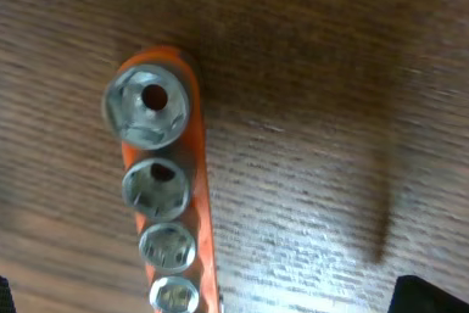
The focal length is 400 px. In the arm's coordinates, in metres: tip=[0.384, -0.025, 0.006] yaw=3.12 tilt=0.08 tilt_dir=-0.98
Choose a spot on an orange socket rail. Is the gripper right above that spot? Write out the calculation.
Orange socket rail: pixel (163, 57)
Spot straight below the gripper: (195, 297)
Offset right in the picture: about -0.007 m
Offset up in the picture: about 0.056 m
Picture right, in the arm's axes = (cos(yaw), sin(yaw)) = (cos(3.12), sin(3.12)) = (-1.000, 0.022)
Picture up, in the arm's axes = (-sin(yaw), cos(yaw)) = (-0.022, -1.000)
Move = offset right * picture right + offset up * picture up = -0.007 * (-1.000, 0.022) + 0.056 * (-0.022, -1.000) = (0.006, -0.056) m
New position = tip + move = (0.384, -0.025) + (0.006, -0.056) = (0.390, -0.081) m
Length of the move = sqrt(0.006^2 + (-0.056)^2) = 0.056 m
Lined up (within 0.02 m)? 0.056 >= 0.02, so no
